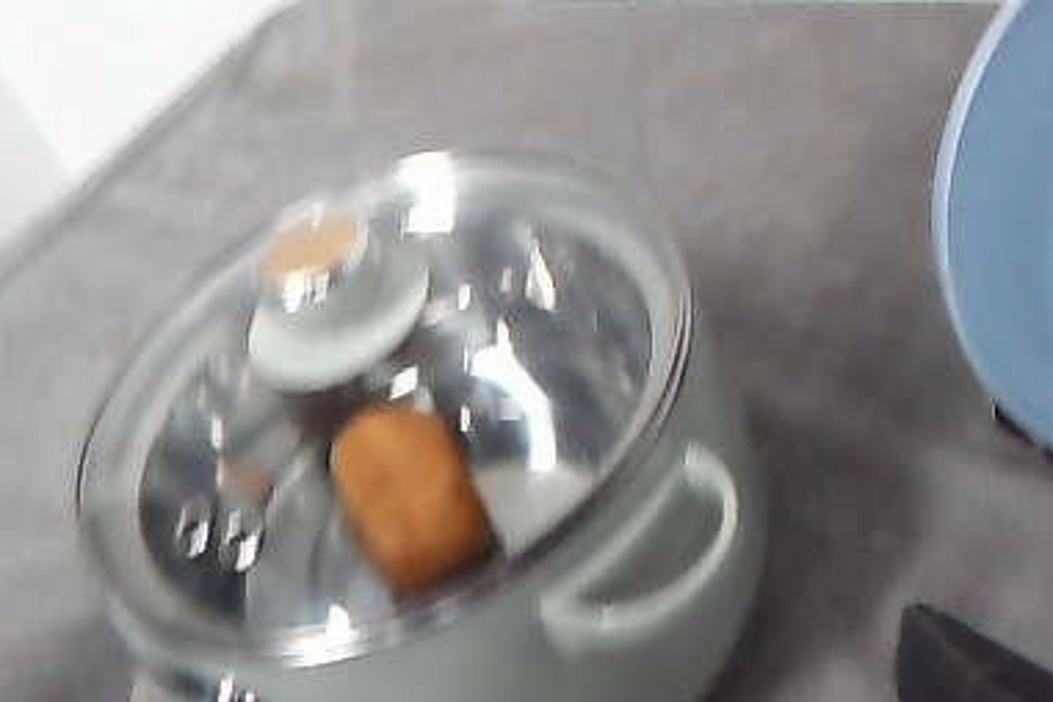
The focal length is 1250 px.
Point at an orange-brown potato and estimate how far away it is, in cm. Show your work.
Pixel: (404, 490)
Opposite edges: (348, 522), (462, 465)
Apparent size = sqrt((462 - 348)**2 + (522 - 465)**2) = 127 px
Real size ~ 4.8 cm
Depth = focal length * real size / apparent size = 1250 * 4.8 / 127 = 47.2 cm
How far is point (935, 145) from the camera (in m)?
0.645
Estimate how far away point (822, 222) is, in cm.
63.5
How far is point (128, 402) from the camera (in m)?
0.509
